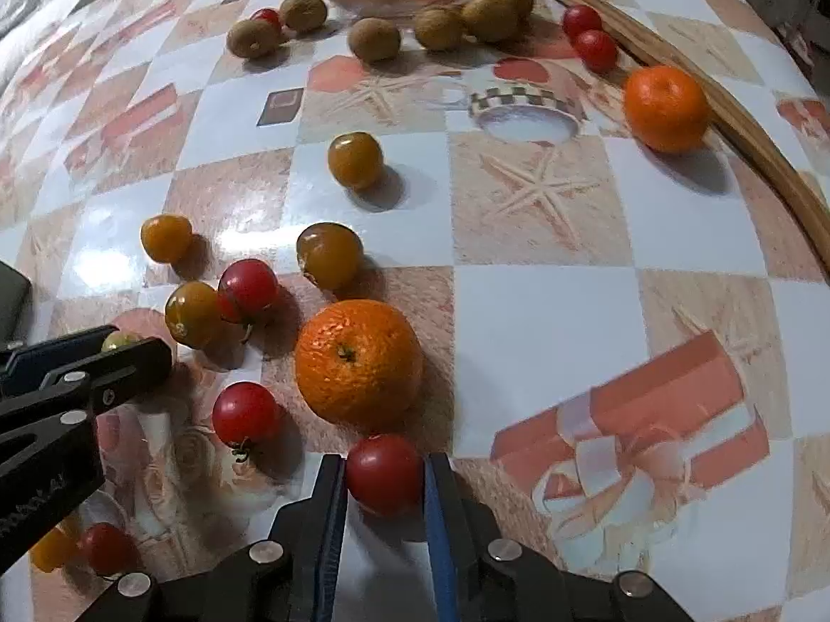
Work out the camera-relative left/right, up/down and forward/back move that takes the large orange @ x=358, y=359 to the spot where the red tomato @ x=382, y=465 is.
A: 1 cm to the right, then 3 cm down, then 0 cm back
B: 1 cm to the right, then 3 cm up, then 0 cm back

A: 1 cm to the right, then 3 cm down, then 0 cm back

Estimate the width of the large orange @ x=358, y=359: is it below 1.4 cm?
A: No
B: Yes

A: No

